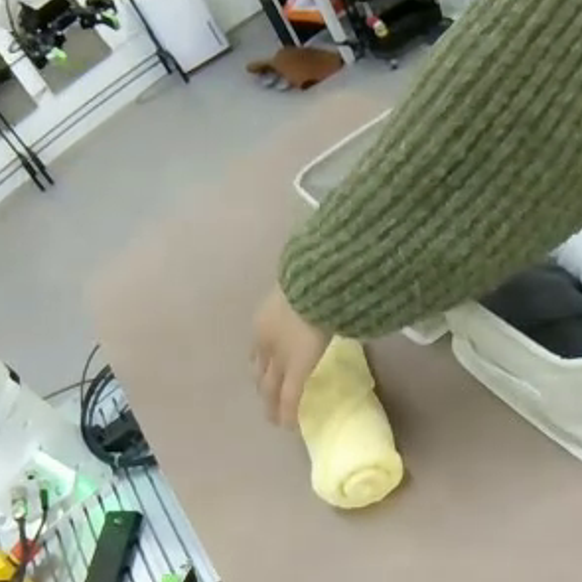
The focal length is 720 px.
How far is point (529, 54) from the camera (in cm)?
38.1
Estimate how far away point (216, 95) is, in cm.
349.3
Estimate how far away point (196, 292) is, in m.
0.986
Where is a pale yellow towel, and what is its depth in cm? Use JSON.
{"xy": [346, 427], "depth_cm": 65.3}
